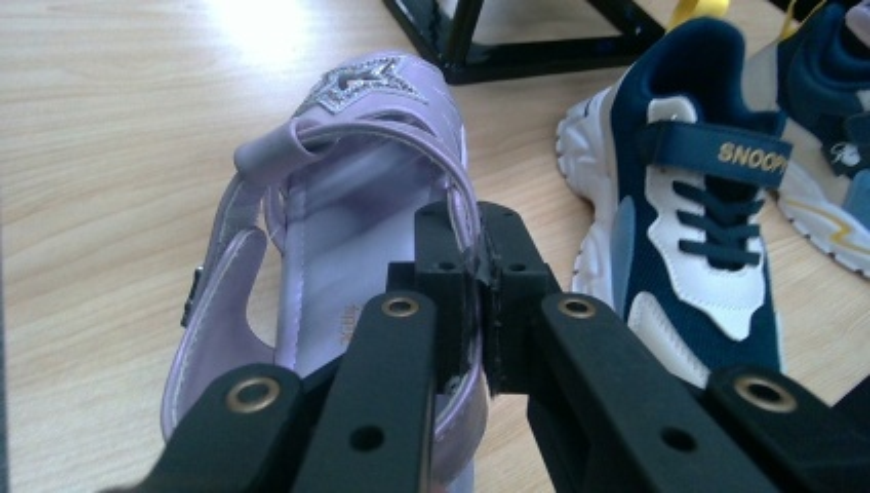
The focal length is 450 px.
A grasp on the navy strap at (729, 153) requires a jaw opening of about 2.0 cm.
